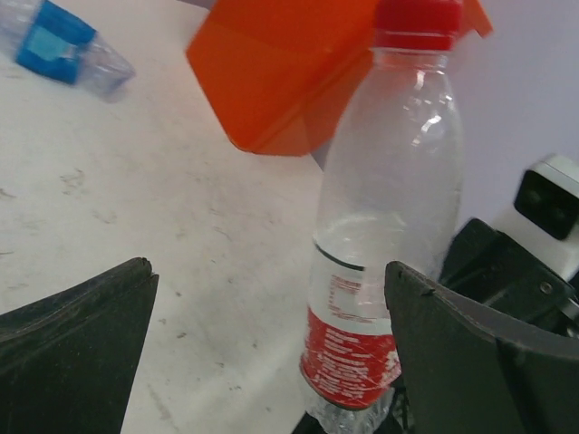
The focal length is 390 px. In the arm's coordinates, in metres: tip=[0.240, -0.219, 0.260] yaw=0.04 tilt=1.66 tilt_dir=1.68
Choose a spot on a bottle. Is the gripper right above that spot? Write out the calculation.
Bottle: at (388, 210)
Spot straight below the gripper: (42, 427)
Offset right in the picture ≈ 0.028 m
Offset up in the picture ≈ 0.020 m
Picture right, in the arm's axes = (cos(yaw), sin(yaw)) = (cos(0.04), sin(0.04)) = (0.999, 0.040)
Picture up, in the arm's axes = (-sin(yaw), cos(yaw)) = (-0.040, 0.999)
Move = offset right × picture right + offset up × picture up = 0.028 × (0.999, 0.040) + 0.020 × (-0.040, 0.999) = (0.027, 0.021) m
New position = tip + move = (0.240, -0.219) + (0.027, 0.021) = (0.267, -0.198) m
Distance to move = √(0.027² + 0.021²) = 0.034 m
Lined up (within 0.02 m)? 0.034 ≥ 0.02, so no
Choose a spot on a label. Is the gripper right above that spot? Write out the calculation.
Label: at (351, 362)
Spot straight below the gripper: (42, 427)
Offset right in the picture ≈ 0.070 m
Offset up in the picture ≈ -0.009 m, after correcting for the viewing angle (in raw pixels, the point is above the landing spot)
Picture right, in the arm's axes = (cos(yaw), sin(yaw)) = (cos(0.04), sin(0.04)) = (0.999, 0.040)
Picture up, in the arm's axes = (-sin(yaw), cos(yaw)) = (-0.040, 0.999)
Move = offset right × picture right + offset up × picture up = 0.070 × (0.999, 0.040) + (-0.009) × (-0.040, 0.999) = (0.070, -0.006) m
New position = tip + move = (0.240, -0.219) + (0.070, -0.006) = (0.310, -0.225) m
Distance to move = √(0.070² + (-0.006)²) = 0.070 m
Lined up (within 0.02 m)? 0.070 ≥ 0.02, so no
